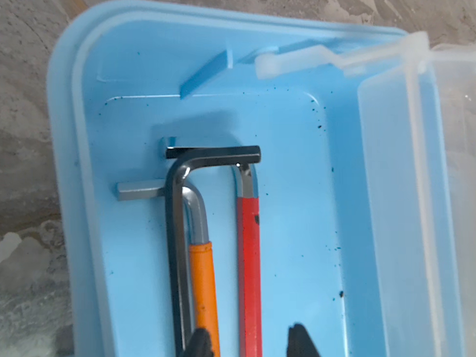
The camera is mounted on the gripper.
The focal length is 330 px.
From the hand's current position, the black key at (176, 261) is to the left.
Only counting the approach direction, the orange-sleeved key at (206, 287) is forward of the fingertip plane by 0.056 m.
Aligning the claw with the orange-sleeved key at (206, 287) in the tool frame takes 0.019 m left and 0.037 m down.
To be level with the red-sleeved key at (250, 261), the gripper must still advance 0.070 m.
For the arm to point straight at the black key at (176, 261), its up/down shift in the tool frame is 0.022 m down.
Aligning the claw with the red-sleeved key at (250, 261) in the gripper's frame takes 0.002 m right and 0.035 m down.
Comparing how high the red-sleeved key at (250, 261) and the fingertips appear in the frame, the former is higher.
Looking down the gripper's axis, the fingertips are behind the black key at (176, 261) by 0.057 m.
